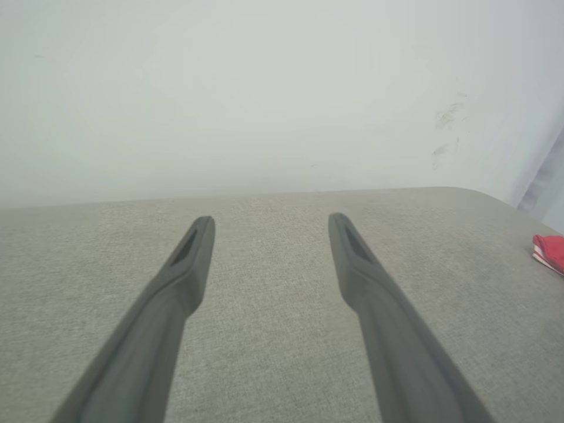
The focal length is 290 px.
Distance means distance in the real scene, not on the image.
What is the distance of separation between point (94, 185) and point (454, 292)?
596 mm

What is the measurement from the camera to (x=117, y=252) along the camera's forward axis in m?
0.297

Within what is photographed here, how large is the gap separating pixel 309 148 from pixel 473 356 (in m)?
0.492

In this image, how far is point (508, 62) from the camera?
0.691 metres

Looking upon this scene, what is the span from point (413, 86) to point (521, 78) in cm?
35.3

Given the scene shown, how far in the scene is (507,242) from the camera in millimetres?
412

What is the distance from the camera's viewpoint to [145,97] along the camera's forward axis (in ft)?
1.612

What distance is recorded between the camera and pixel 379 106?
64.3 cm

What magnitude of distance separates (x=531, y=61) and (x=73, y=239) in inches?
41.43

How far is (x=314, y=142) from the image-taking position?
63.8cm

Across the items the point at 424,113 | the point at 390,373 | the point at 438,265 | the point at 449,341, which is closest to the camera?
the point at 390,373

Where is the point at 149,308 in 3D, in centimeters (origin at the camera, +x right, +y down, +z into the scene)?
(-3.0, 2.2, 6.7)

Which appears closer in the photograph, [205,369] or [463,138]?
[205,369]

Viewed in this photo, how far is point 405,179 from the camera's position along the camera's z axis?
0.785 metres

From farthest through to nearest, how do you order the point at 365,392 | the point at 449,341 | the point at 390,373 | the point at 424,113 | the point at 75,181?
the point at 424,113 > the point at 75,181 > the point at 449,341 > the point at 365,392 > the point at 390,373

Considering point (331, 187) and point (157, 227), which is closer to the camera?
point (157, 227)

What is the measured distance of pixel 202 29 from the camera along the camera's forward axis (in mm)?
465

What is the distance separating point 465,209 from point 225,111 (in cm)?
46.4

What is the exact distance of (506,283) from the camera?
327 millimetres

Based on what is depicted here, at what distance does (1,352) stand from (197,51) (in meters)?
0.467

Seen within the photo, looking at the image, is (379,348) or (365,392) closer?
(379,348)

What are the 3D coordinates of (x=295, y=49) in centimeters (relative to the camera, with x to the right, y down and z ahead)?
(2.4, -30.2, 52.5)

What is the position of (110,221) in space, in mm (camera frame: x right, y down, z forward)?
(-207, 11, 351)
